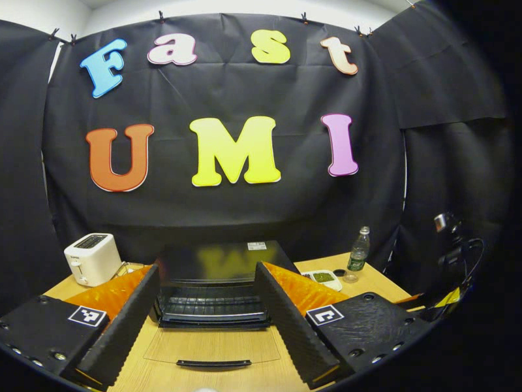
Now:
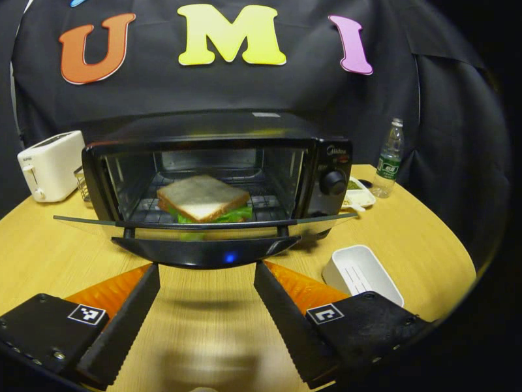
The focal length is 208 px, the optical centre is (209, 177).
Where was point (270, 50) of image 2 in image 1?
[267, 168]
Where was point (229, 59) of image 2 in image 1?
[233, 180]
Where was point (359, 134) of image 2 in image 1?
[345, 227]
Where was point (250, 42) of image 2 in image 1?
[251, 162]
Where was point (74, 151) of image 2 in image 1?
[111, 254]
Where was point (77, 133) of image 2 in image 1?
[110, 237]
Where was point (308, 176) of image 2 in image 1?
hidden
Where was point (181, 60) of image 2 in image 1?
[194, 182]
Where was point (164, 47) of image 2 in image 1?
[179, 165]
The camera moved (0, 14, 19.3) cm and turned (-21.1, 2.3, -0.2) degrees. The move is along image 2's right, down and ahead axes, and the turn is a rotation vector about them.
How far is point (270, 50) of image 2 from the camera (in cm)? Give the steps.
Same point in image 1: (267, 168)
Lens distortion: too large to triangulate
Estimated depth ≈ 52.3 cm
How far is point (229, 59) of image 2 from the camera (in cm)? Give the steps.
Same point in image 1: (233, 180)
Lens distortion: too large to triangulate
Estimated depth ≈ 53.8 cm
